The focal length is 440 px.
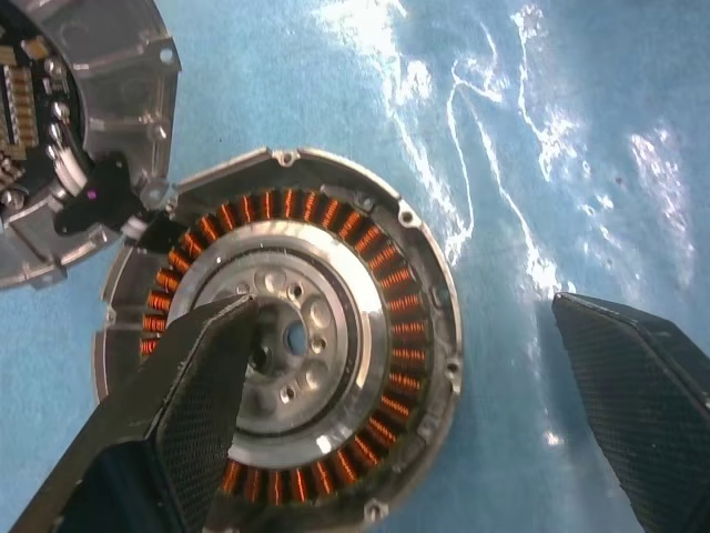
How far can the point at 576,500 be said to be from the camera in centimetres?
11.1

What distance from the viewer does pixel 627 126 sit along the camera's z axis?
120 millimetres

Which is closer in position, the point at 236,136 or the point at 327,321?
the point at 327,321

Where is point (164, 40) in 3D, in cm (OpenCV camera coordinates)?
(-4.1, -4.9, 9.2)

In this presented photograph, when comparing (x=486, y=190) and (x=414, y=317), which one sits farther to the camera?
(x=486, y=190)

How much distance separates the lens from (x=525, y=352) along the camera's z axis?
0.390ft

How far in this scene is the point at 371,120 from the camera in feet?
0.46

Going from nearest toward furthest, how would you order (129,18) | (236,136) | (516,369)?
(129,18) → (516,369) → (236,136)

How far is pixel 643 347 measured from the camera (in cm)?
7.0

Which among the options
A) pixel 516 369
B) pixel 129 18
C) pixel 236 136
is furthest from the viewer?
pixel 236 136

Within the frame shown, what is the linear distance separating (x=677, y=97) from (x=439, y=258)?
8.3 cm

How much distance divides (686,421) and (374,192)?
0.07m

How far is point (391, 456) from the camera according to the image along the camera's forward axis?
0.10 metres

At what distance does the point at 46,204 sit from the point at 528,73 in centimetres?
13.4

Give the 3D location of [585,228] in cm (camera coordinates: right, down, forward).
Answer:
(6.3, -1.1, 12.0)

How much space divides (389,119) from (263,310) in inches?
2.87

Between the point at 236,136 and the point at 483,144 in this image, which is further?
the point at 236,136

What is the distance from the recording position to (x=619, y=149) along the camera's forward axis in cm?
12.0

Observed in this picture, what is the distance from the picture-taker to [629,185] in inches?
4.66

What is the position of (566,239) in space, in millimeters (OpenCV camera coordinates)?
(58, -8, 121)

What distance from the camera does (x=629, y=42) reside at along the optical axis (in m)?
0.12

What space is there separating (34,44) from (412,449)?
0.12 metres

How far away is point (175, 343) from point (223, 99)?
111 mm
